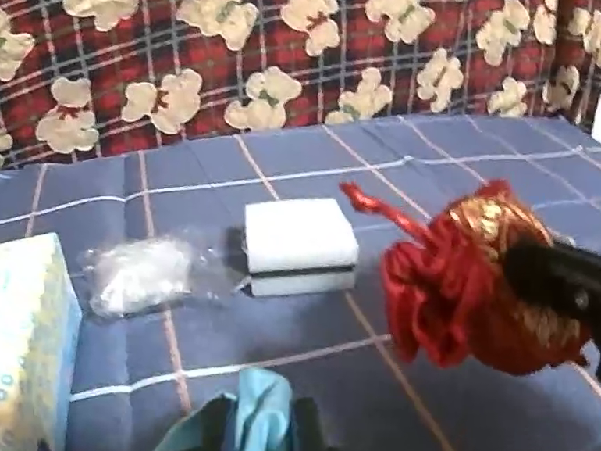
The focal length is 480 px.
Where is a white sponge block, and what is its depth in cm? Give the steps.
Location: (299, 244)
Endpoints: (244, 250), (357, 242)
Size in the image = √((357 - 244)² + (250 - 242)²) = 113 px
Real size ≈ 5.7 cm
Distance = focal length · real size / size in the image = 480 · 5.7 / 113 = 24.2 cm
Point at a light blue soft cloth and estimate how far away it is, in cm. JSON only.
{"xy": [257, 387], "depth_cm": 12.1}
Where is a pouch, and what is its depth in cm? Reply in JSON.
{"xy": [463, 282], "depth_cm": 12.2}
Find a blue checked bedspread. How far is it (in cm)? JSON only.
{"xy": [471, 445], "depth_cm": 16.8}
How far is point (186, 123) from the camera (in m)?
0.427
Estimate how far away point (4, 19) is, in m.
0.298
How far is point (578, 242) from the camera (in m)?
0.285
